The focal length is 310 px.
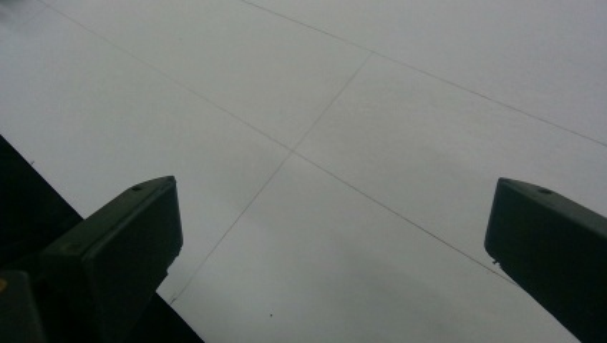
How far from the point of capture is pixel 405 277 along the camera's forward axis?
15.4 centimetres

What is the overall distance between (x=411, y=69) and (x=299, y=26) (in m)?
0.092

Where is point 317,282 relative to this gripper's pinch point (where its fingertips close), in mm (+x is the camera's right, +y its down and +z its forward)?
(-2, 51, 47)

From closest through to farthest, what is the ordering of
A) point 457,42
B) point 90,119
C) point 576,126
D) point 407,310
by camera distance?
point 407,310
point 576,126
point 457,42
point 90,119

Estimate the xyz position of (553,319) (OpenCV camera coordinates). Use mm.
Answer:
(112, 67, 138)

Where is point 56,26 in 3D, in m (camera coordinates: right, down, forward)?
(-0.227, -0.134, 0.285)

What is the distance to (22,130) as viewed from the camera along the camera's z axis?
0.774ft

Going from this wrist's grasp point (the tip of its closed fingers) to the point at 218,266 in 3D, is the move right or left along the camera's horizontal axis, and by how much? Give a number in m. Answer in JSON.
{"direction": "left", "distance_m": 0.055}

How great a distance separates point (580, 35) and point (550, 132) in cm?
7.8

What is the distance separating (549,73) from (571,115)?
31 mm

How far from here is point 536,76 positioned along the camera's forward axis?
189 mm

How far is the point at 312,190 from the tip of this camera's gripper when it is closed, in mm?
68

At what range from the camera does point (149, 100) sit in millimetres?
229

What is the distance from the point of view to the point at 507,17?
21.1cm

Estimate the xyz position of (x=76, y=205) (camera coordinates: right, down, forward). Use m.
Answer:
(-0.147, 0.022, 0.200)

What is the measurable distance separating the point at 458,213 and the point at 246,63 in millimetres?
173

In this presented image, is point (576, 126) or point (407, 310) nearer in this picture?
point (407, 310)

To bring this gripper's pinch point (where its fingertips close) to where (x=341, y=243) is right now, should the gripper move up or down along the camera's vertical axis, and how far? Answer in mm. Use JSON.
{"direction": "down", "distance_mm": 32}

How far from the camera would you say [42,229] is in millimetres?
197

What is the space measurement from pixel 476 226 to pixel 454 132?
0.184 feet

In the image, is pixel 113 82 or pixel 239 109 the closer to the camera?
pixel 239 109

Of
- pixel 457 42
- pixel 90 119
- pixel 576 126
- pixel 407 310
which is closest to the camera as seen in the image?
pixel 407 310

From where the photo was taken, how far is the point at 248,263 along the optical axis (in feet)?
0.553

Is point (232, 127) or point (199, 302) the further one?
point (232, 127)

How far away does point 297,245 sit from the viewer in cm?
16.9

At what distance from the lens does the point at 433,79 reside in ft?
0.653

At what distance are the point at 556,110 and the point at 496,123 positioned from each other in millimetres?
34
